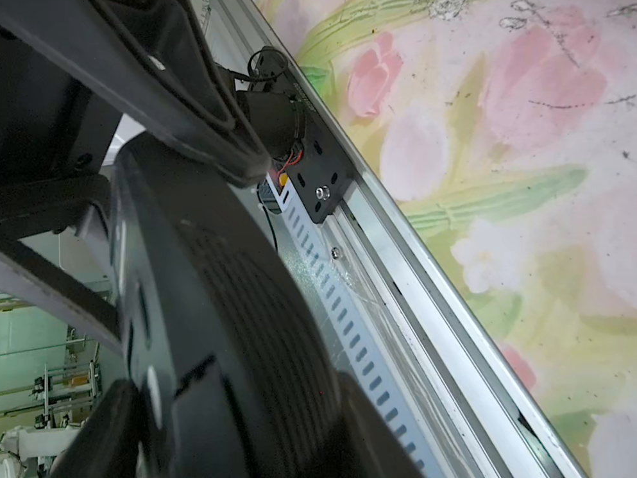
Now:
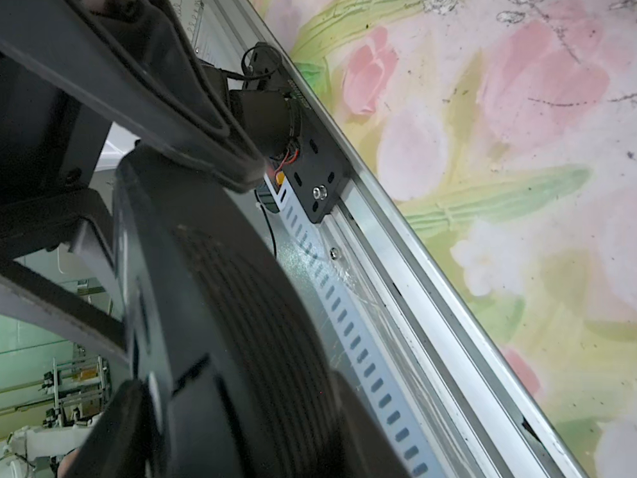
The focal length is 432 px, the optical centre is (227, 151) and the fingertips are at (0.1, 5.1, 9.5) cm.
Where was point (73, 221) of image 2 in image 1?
[80, 205]
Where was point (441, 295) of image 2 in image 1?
[440, 293]
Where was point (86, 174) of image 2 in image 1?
[96, 160]
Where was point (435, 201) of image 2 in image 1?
[436, 201]
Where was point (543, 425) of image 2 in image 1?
[538, 419]
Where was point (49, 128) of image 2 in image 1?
[60, 113]
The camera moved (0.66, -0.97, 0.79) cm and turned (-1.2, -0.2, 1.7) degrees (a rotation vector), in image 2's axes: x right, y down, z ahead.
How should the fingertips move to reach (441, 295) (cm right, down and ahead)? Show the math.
In image 1: (440, 293)
Lens distortion: small
Without the rotation = (440, 293) rotated by (1.2, 0.2, -1.7) degrees = (444, 277)
Shift in y = 277 - 295 = -18 px
Pixels from centre = 277 - 151 = 126 px
Depth = (focal length * move down - pixels from centre * move ahead) / shift = (432 * (-0.97) - 126 * 0.79) / (-18) = (-419.04 - 99.54) / (-18) = -518.58 / (-18) = 28.8 cm
Right of the camera ~ 14.3 cm
Down from the camera ~ 9.0 cm
Offset = (right, down, depth) - fingertips = (14.3, 9.0, 28.8) - (0.1, 5.1, 9.5) = (14.2, 3.9, 19.3) cm
Would closing now pinch that exact spot? no
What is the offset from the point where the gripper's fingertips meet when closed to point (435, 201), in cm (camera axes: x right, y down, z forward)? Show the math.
In image 1: (436, 201)
Lens distortion: small
Without the rotation = (436, 201) rotated by (1.2, 0.2, -1.7) degrees = (439, 186)
Shift in y = 186 - 201 = -15 px
Pixels from centre = 186 - 151 = 35 px
Depth = (focal length * move down - pixels from centre * move ahead) / shift = (432 * (-0.97) - 35 * 0.79) / (-15) = (-419.04 - 27.65) / (-15) = -446.69 / (-15) = 29.8 cm
Right of the camera ~ 14.4 cm
Down from the camera ~ 3.3 cm
Offset = (right, down, depth) - fingertips = (14.4, 3.3, 29.8) - (0.1, 5.1, 9.5) = (14.3, -1.8, 20.3) cm
Would closing now pinch that exact spot? no
